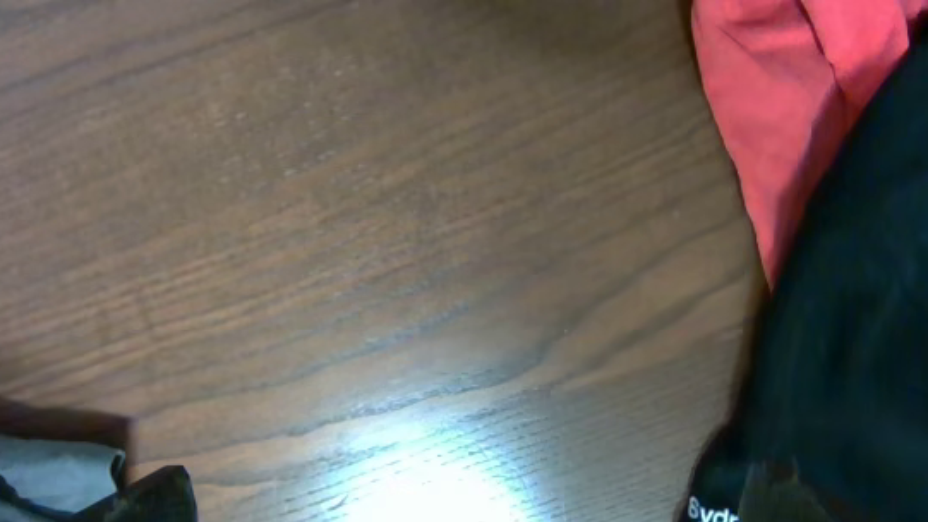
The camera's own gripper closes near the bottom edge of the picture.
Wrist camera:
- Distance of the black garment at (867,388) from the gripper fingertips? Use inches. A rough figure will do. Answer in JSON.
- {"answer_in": 9}
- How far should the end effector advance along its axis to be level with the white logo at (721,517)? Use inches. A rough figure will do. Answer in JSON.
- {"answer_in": 5}
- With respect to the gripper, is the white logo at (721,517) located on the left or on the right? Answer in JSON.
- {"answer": "right"}
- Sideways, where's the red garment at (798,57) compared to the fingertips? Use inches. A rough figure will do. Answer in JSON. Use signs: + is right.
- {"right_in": 5}
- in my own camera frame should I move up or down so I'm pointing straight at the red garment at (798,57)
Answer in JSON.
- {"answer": "up"}
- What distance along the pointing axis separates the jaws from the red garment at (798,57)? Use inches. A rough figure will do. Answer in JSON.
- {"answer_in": 7}
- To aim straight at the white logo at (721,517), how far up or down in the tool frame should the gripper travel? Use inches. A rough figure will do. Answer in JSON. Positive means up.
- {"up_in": -5}
